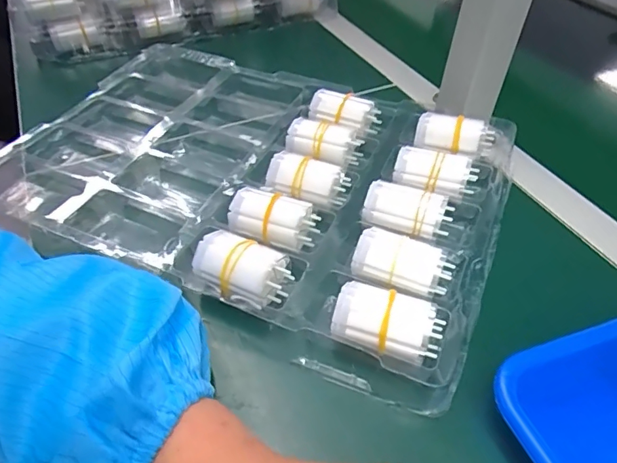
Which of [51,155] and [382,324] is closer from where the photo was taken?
[382,324]

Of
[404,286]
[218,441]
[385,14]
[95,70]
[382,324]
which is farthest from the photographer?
[385,14]

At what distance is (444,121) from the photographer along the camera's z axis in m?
0.425

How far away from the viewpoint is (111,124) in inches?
18.89

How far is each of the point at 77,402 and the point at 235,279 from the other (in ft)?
0.412

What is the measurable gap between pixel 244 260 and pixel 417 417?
141 millimetres

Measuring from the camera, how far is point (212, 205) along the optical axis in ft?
1.298

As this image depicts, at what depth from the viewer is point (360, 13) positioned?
1064 mm

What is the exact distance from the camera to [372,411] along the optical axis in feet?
0.926

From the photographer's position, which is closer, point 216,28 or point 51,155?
point 51,155

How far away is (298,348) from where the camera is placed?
309mm

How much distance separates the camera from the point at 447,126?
1.388 ft

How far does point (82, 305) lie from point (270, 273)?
116 mm

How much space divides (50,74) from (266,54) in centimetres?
28.6

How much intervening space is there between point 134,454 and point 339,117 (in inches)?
13.30

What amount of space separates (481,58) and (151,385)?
0.383 metres

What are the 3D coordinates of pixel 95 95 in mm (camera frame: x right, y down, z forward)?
(-215, -137, 472)

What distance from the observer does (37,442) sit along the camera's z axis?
0.699 ft

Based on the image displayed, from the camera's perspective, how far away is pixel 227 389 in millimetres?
287

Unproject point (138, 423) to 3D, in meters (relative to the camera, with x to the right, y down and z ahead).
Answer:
(-0.073, 0.082, 0.201)

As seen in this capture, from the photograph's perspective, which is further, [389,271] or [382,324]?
[389,271]

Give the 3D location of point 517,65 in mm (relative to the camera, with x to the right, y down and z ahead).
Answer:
(964, -764, 2228)

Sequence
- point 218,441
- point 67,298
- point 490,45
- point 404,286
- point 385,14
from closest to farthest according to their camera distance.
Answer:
point 218,441 < point 67,298 < point 404,286 < point 490,45 < point 385,14
